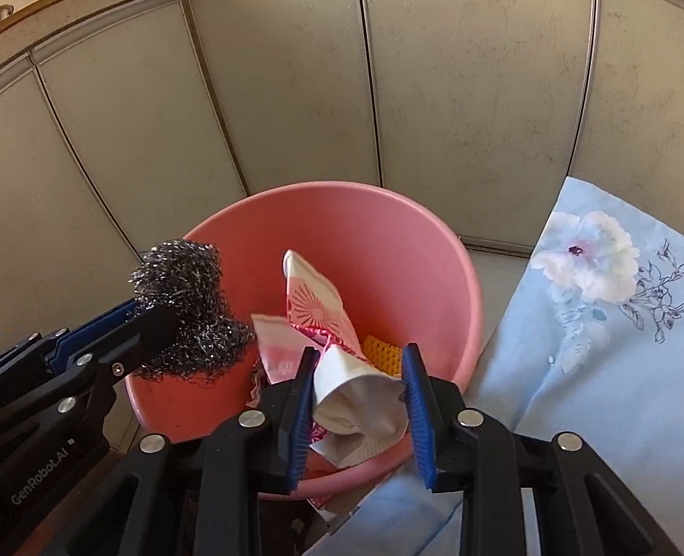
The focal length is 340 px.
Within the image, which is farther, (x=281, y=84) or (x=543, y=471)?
(x=281, y=84)

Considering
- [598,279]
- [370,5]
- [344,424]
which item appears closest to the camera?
[344,424]

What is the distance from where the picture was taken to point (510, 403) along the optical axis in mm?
134

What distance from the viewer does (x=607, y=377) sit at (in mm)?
132

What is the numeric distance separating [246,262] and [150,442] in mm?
225

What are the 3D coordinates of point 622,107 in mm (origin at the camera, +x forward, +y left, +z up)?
(378, -489, 298)

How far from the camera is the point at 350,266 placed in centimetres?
29.4

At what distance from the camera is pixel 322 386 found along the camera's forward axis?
102 mm

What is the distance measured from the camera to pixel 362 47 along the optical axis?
1.623 feet

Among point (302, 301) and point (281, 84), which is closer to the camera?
point (302, 301)

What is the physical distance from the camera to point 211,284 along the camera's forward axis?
144 millimetres

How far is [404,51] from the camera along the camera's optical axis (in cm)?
47.8

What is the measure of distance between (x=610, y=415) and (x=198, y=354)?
0.200m

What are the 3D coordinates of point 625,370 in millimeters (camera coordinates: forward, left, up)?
(130, -153, -52)

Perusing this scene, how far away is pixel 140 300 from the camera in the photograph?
5.26 inches

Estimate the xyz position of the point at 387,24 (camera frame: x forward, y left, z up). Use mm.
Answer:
(448, -71, 426)

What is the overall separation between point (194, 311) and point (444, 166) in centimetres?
61.4

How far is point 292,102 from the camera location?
2.059 ft

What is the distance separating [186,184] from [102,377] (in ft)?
2.225

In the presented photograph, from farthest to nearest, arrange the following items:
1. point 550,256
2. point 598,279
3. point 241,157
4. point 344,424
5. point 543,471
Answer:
1. point 241,157
2. point 550,256
3. point 598,279
4. point 344,424
5. point 543,471

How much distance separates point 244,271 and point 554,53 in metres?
0.564

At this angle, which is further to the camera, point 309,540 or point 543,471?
point 309,540

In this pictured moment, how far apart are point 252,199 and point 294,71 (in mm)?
463
